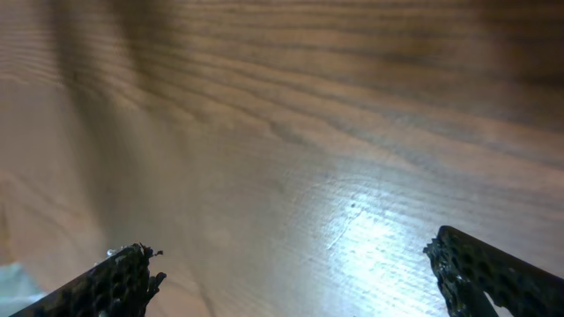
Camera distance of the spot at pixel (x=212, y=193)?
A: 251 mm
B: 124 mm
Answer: A
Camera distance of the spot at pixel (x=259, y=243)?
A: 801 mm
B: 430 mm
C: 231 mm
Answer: C
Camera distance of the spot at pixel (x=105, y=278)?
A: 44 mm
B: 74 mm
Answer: B
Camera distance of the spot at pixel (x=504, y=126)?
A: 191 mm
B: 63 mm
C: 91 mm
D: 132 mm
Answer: D
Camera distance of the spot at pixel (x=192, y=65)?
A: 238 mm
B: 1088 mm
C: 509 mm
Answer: A
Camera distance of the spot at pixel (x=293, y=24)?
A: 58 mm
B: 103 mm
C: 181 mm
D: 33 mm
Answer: C
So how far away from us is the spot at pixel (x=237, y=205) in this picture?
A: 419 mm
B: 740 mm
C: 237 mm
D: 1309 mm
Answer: C
